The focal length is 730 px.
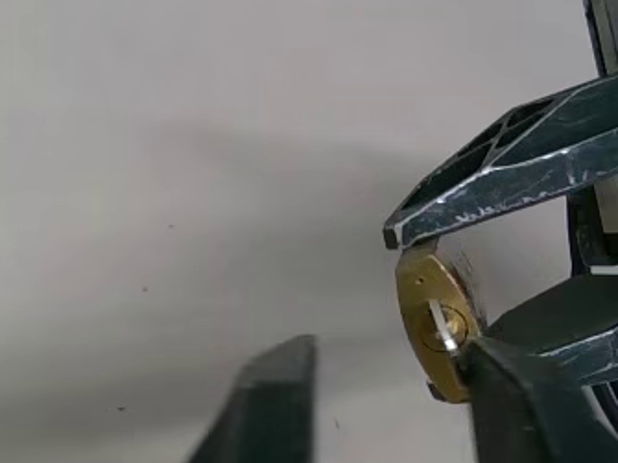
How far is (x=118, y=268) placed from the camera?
0.20 m

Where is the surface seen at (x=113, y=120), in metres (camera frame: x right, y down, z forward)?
(-0.057, -0.032, 0.218)

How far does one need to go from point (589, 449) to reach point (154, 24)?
0.22 m

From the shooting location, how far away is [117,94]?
0.737 ft

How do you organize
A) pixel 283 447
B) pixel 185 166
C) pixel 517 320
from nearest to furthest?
pixel 283 447
pixel 517 320
pixel 185 166

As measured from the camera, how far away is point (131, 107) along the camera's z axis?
226 mm

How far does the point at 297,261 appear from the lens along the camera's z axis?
0.792ft

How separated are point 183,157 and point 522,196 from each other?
0.455 ft

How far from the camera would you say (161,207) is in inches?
8.45

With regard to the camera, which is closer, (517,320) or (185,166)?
(517,320)

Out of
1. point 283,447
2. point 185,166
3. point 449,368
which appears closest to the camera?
point 283,447

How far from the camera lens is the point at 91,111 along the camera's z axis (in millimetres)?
215

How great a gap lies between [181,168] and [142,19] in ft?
0.19

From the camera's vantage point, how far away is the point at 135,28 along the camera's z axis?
24.3 centimetres

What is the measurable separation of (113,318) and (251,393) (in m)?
0.11

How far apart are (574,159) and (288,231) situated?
0.14 metres

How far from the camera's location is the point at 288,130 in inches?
10.72

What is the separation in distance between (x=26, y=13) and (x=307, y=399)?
0.579 ft

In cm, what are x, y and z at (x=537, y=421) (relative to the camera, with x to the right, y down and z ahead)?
(2.3, 1.9, 7.2)

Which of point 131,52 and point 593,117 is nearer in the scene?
point 593,117

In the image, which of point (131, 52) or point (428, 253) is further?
point (131, 52)

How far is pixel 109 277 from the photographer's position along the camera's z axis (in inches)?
7.55

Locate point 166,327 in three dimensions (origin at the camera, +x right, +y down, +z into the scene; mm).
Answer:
(-38, 26, 196)
